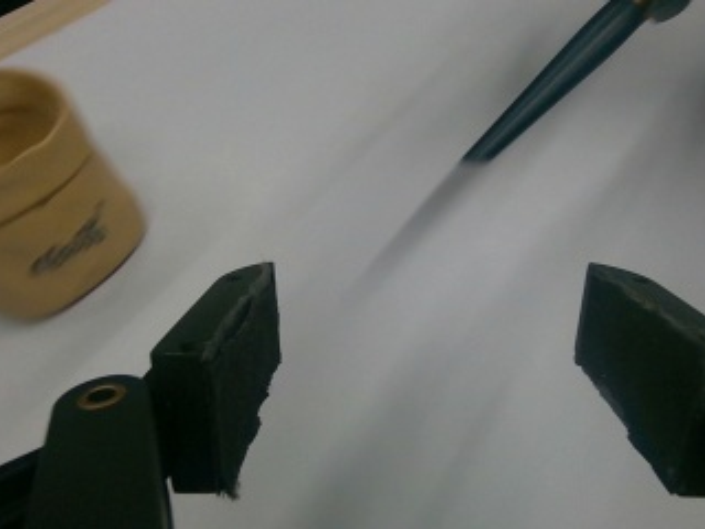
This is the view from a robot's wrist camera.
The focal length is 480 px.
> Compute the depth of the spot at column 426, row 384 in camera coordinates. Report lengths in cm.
20.5 cm
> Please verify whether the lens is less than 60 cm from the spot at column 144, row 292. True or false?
True
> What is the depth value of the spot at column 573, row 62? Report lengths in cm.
18.4 cm
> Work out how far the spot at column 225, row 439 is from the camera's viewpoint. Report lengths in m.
0.074 m
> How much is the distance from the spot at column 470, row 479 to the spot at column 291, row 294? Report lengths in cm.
11.4 cm
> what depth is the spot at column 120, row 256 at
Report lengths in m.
0.242 m
